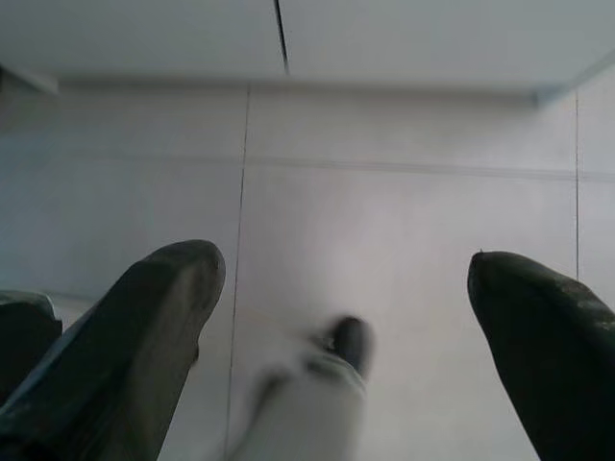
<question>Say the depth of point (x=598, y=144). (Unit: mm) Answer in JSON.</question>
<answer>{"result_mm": 650}</answer>
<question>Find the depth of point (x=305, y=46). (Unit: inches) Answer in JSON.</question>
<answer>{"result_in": 21.9}</answer>
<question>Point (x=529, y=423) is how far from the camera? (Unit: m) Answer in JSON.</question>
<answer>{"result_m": 0.077}</answer>
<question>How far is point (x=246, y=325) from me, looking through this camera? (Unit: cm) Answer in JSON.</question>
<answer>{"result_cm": 64.9}</answer>
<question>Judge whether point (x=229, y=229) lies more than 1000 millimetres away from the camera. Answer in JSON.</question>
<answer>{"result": false}</answer>
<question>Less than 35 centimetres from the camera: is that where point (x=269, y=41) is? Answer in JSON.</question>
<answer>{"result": false}</answer>
